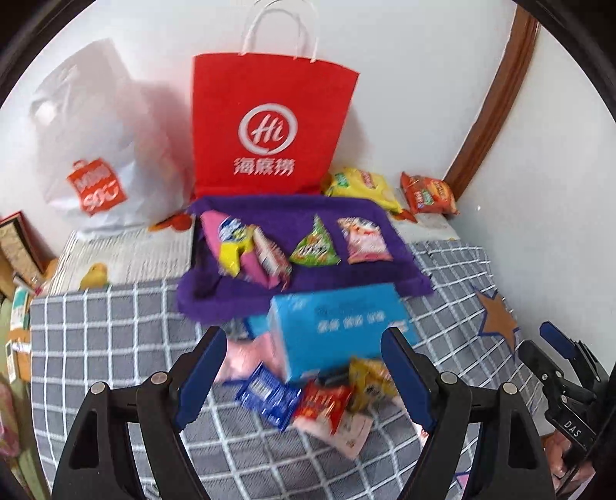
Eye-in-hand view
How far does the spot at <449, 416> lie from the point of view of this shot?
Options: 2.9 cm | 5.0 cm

5.0 cm

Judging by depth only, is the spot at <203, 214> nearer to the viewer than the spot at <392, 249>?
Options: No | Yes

Yes

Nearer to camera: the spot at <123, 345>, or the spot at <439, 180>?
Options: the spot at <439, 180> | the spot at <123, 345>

the spot at <123, 345>

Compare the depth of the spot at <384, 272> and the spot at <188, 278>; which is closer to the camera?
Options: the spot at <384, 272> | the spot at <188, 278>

the spot at <188, 278>

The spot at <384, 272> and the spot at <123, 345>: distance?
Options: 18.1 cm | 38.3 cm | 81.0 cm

38.3 cm

